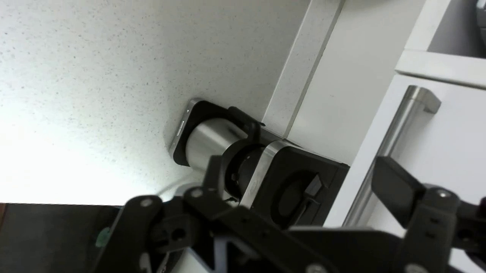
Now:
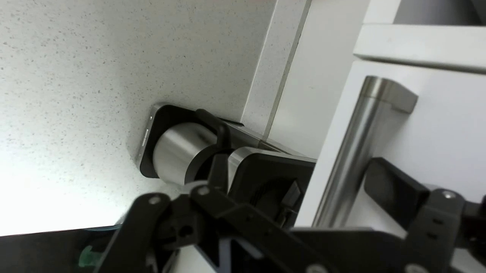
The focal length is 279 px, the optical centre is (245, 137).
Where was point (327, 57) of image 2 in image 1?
[348, 70]
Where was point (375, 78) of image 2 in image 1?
[415, 86]
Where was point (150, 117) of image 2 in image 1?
[187, 110]
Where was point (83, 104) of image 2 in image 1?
[133, 93]
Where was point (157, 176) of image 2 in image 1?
[187, 164]
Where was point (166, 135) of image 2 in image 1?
[199, 128]
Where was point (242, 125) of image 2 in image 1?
[264, 125]
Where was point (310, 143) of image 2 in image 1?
[326, 146]
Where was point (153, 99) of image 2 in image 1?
[191, 95]
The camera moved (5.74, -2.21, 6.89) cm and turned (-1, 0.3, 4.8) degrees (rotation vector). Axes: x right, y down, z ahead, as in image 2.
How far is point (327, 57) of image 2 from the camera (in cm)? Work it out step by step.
In image 1: (348, 70)
Lens distortion: small
With the camera's turn undone = (348, 70) rotated by (1, -0.3, -4.8) degrees = (341, 57)
Parallax in x = 341 - 327 = 14 px
Pixels from centre = 341 - 245 = 96 px
Depth = (focal length × move right - pixels from centre × move ahead) / parallax = (279 × 5.74 - 96 × 6.89) / 14 = (1601.46 - 661.44) / 14 = 940.02 / 14 = 67.1 cm
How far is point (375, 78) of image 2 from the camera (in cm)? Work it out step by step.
In image 1: (415, 86)
Lens distortion: small
With the camera's turn undone = (415, 86) rotated by (1, -0.3, -4.8) degrees = (409, 67)
Parallax in x = 409 - 375 = 34 px
Pixels from centre = 409 - 245 = 164 px
Depth = (focal length × move right - pixels from centre × move ahead) / parallax = (279 × 5.74 - 164 × 6.89) / 34 = (1601.46 - 1129.96) / 34 = 471.5 / 34 = 13.9 cm
